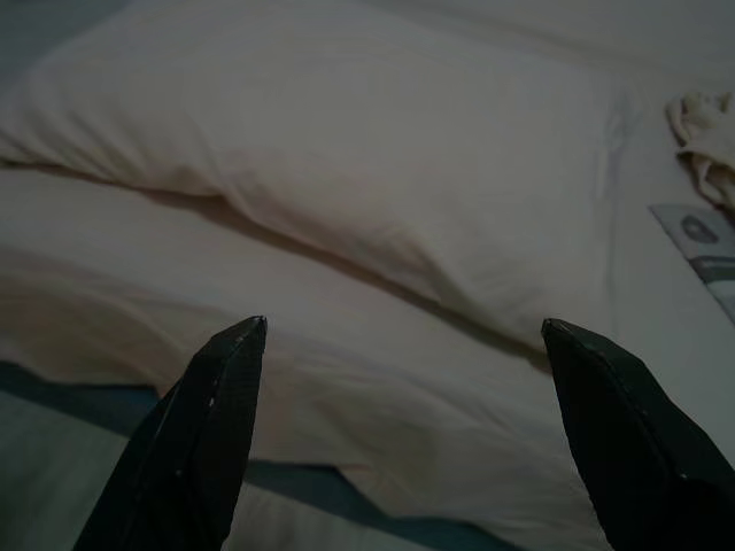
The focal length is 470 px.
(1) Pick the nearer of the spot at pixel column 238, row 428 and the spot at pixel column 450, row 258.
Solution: the spot at pixel column 238, row 428
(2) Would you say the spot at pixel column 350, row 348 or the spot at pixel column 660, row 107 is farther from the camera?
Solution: the spot at pixel column 660, row 107
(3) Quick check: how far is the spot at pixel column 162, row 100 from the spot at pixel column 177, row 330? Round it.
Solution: approx. 20 centimeters
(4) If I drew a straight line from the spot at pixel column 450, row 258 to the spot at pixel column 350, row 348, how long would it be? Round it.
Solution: approx. 11 centimeters
